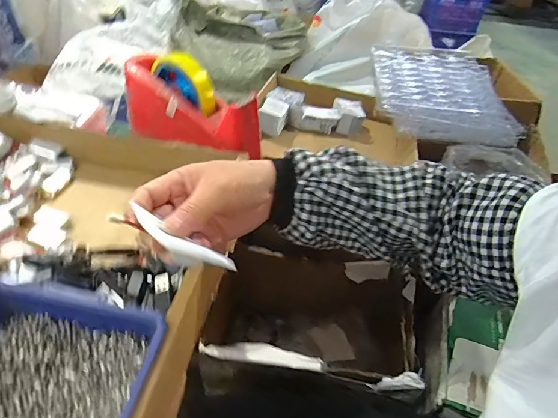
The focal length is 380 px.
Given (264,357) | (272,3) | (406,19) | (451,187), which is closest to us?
(451,187)

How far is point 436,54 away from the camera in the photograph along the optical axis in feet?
3.083

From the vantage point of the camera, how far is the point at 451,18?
237.3cm

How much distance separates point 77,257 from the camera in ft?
1.205

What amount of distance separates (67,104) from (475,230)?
50.5 cm

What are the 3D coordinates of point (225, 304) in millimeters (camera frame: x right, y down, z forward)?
(-152, 270, 1074)

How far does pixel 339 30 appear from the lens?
1317mm

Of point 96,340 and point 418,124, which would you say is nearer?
point 96,340

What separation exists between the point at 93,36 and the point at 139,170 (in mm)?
954

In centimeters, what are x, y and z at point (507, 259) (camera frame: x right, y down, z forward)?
(17.3, 3.9, 28.8)

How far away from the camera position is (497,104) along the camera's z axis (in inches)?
32.06

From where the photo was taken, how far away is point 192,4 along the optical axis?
1.247m

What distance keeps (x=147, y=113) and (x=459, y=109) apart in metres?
0.599

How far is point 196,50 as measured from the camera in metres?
1.299

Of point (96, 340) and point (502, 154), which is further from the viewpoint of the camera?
point (502, 154)

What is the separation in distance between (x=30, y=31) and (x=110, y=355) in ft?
6.196

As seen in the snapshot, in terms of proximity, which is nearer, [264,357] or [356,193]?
[356,193]

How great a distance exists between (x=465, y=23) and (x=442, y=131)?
218.0 centimetres

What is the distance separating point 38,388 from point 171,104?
0.322 m

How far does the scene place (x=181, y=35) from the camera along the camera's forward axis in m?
1.262

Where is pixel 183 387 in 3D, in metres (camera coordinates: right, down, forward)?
(-0.078, 0.146, 0.310)

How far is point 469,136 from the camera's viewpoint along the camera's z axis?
790mm

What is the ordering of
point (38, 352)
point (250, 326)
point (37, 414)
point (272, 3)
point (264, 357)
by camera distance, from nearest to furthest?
point (37, 414)
point (38, 352)
point (264, 357)
point (250, 326)
point (272, 3)
